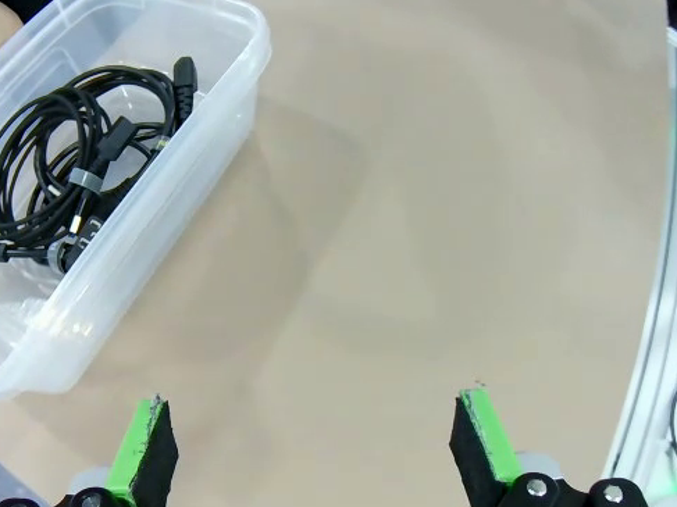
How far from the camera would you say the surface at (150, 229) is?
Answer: 12.9 in
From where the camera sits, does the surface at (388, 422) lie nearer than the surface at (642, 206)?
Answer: yes
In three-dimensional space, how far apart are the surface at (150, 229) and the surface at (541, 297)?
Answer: 12.0 in
